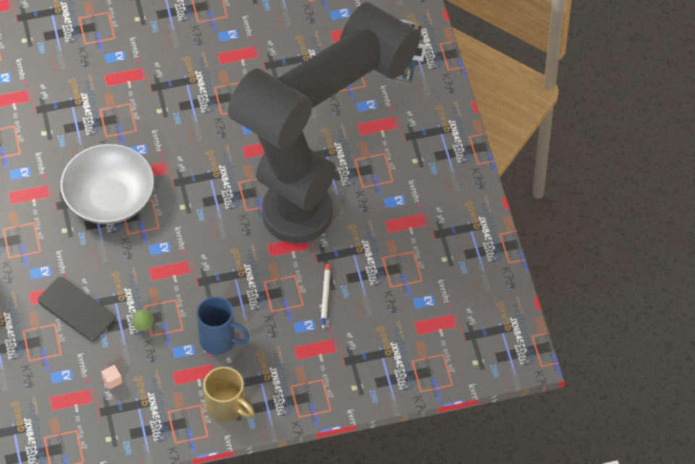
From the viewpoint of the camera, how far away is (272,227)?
5.325 m

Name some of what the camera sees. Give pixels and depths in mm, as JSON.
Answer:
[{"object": "ball", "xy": [142, 320], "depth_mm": 5202}, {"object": "bowl", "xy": [107, 183], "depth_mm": 5414}]

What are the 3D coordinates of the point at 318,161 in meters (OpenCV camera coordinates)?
(-0.057, -0.138, 5.201)

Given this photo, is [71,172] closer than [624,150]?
Yes

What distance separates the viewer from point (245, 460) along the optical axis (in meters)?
6.107

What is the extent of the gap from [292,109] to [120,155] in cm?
64.5

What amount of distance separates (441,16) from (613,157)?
105.2 cm

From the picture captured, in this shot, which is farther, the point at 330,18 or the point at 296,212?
the point at 330,18

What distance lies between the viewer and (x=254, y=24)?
563.3 centimetres

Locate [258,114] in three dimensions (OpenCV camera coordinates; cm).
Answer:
(-16.4, -21.6, 491.0)

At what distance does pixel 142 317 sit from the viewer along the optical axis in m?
5.203

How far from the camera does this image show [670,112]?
6.621 metres

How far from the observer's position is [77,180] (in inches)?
212.75

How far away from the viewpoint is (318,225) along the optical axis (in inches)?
209.60

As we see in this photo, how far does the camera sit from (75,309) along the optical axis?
5.252 meters

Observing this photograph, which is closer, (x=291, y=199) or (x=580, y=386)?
(x=291, y=199)

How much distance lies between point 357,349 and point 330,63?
0.584 m

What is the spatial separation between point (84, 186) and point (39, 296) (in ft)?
0.886
